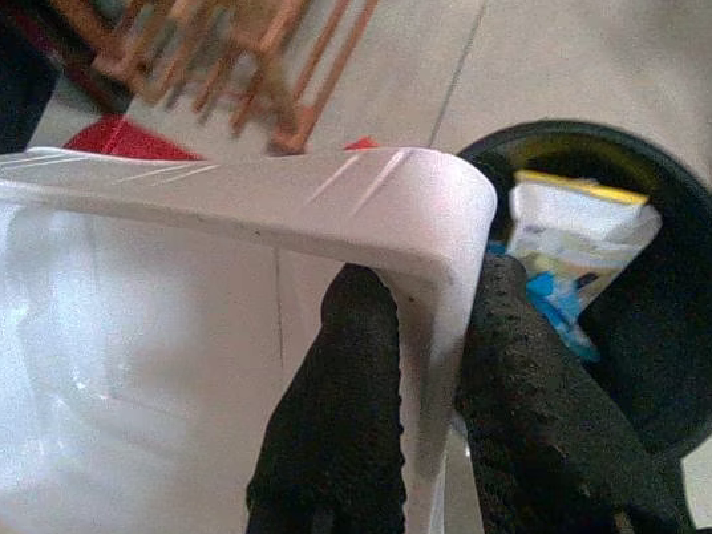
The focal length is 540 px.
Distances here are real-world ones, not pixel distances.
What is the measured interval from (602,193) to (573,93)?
262 millimetres

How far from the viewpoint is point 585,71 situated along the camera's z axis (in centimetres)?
61.4

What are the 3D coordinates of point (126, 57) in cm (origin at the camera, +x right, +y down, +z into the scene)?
(-21.4, -19.5, 50.4)

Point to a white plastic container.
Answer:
(179, 316)

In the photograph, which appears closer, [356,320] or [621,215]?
[356,320]

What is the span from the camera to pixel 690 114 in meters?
0.60

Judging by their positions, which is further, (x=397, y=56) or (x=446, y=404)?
(x=397, y=56)

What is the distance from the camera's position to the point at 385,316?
0.08 metres

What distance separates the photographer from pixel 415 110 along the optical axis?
2.015 ft

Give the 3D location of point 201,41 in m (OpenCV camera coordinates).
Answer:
(-0.159, -0.231, 0.550)

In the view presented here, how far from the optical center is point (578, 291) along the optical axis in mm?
450

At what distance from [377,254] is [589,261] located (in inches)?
15.37

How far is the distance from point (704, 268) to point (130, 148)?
1.747 ft

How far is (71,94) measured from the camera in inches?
23.15

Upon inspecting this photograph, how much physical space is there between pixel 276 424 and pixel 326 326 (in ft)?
0.06

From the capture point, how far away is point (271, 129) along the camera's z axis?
0.58 m

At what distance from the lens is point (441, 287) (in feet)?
0.26
